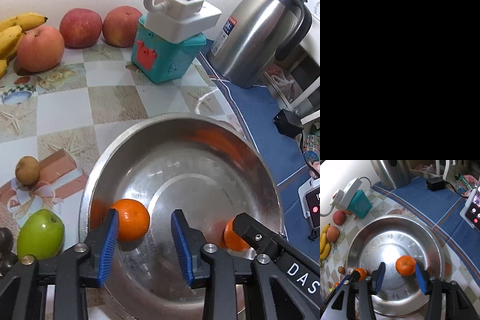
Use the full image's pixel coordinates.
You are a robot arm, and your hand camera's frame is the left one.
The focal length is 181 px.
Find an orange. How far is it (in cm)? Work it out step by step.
Pixel: (132, 219)
Endpoints: (125, 198), (137, 240)
Size in pixels = sqrt((137 - 125)^2 + (240 - 198)^2) = 44 px
Actual size: about 3.7 cm
Distance from the camera = focal length * actual size / size in pixels = 181 * 3.7 / 44 = 15.2 cm
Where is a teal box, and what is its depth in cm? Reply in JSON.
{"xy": [164, 56], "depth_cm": 20.1}
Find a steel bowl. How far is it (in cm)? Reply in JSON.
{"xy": [252, 165], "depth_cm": 20.6}
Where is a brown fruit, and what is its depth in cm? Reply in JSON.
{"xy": [27, 170], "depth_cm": 14.1}
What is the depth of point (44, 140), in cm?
17.5
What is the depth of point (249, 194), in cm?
21.1
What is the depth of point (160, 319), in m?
0.118
